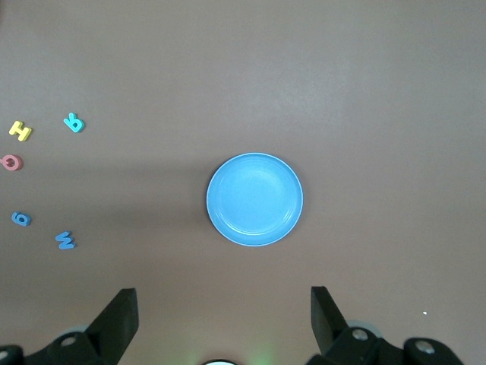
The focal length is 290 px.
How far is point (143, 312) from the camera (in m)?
0.676
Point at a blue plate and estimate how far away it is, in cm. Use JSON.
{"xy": [255, 197], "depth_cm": 62.0}
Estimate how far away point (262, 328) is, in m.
0.688
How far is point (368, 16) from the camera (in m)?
0.559
